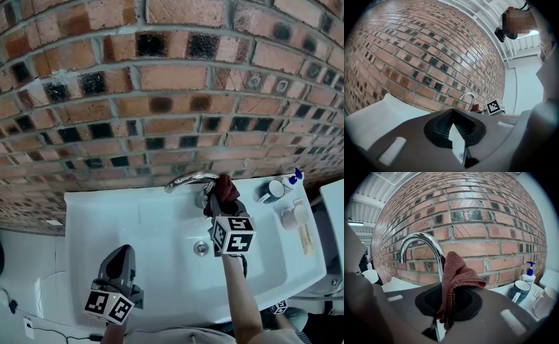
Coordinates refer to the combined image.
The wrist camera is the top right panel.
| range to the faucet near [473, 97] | 321 millimeters |
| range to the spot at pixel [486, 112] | 203 millimeters |
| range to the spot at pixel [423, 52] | 254 millimeters |
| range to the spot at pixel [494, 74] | 648 millimeters |
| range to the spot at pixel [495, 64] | 711 millimeters |
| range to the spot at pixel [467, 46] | 402 millimeters |
